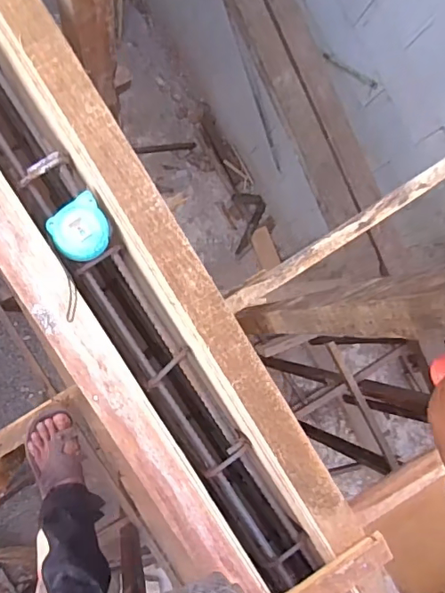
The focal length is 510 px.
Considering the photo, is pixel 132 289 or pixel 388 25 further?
pixel 388 25

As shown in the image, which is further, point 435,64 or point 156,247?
point 435,64

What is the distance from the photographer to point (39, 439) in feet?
2.966

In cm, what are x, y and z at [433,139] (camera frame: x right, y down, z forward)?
(84.6, -62.1, 230.6)

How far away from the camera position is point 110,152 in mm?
683

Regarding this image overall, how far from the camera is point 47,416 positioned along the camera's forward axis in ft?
3.022

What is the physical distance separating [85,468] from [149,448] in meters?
1.612

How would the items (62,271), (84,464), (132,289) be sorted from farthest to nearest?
(84,464)
(132,289)
(62,271)

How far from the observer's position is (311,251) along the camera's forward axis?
3.583 feet

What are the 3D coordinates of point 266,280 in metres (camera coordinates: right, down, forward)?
(0.086, -0.028, 1.076)

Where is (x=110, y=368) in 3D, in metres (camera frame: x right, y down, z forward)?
(-0.150, 0.096, 0.656)

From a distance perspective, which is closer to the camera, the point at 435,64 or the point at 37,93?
the point at 37,93

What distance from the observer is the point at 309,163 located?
2143mm

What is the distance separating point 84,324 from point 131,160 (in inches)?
8.82

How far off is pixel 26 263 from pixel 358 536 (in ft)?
1.951

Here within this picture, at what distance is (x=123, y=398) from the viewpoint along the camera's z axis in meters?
0.655

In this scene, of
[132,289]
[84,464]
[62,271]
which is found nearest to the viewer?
[62,271]

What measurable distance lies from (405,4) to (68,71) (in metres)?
1.886

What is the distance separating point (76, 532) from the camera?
80.2 centimetres

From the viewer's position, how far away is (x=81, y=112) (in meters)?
0.678

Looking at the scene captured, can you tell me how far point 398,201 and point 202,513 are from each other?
0.790m

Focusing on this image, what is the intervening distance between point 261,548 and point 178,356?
309 millimetres

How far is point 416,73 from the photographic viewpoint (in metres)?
2.253
